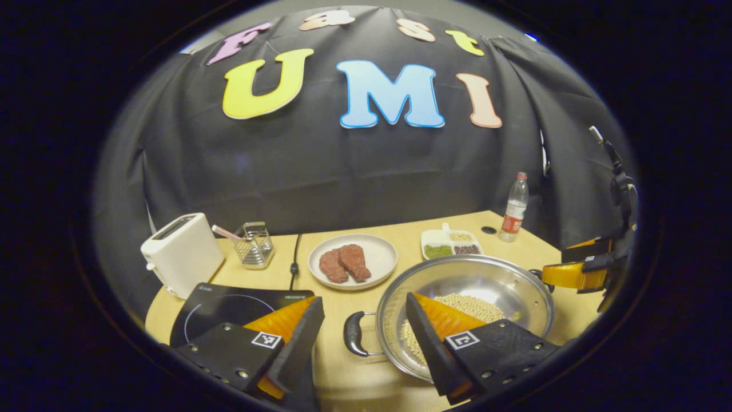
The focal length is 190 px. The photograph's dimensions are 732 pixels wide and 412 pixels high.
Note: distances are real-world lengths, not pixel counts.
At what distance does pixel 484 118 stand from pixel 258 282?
3.425 ft

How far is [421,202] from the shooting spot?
65.7cm

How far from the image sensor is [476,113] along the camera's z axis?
57.5cm

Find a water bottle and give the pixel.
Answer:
(514, 209)

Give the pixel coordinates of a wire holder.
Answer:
(255, 246)

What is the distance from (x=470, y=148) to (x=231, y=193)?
935mm

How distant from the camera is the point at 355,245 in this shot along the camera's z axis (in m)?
0.48

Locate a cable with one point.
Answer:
(294,265)

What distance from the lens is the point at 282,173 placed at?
21.64 inches

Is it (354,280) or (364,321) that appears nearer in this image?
(364,321)

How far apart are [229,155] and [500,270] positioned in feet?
2.75

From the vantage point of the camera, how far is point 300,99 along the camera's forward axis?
0.47 meters

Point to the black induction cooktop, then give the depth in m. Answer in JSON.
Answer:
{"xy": [229, 306], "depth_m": 0.211}

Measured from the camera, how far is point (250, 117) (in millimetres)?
450

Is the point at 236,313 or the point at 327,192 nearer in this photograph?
the point at 236,313

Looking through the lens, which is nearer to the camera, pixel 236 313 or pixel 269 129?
pixel 236 313

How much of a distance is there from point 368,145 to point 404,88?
29.6 cm

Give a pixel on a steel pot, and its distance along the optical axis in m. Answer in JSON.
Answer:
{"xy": [486, 277], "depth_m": 0.277}

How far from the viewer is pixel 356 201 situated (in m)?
0.62

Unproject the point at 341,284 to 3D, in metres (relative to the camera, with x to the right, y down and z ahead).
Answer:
(-0.053, 0.184, 0.365)

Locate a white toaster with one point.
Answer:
(182, 252)

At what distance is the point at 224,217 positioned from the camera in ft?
1.79

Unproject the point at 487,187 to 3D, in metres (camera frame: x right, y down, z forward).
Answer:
(0.545, -0.112, 0.684)
